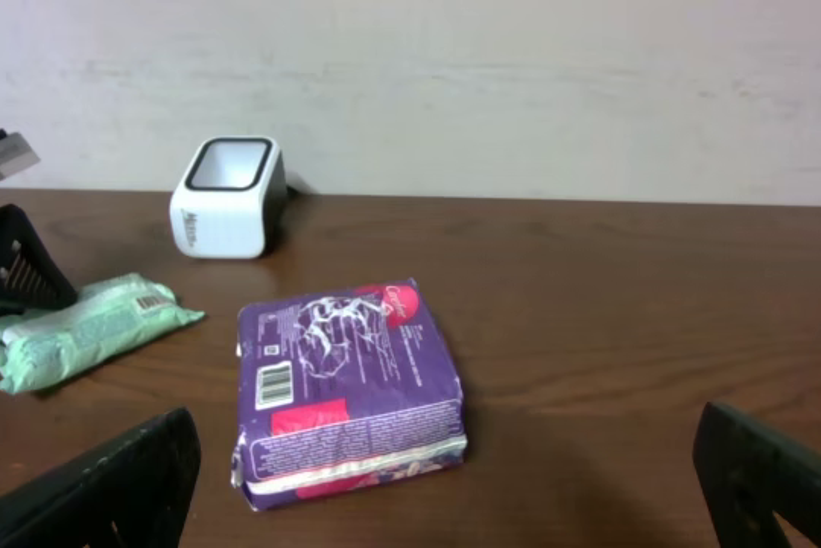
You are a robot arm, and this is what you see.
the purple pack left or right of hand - Left.
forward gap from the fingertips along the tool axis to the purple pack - 5 inches.
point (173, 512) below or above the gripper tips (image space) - Below.
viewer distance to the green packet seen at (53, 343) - 13 inches.
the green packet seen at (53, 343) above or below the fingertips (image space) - Above.
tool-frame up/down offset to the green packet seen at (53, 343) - Down 4 inches.
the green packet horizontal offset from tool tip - Left 10 inches.
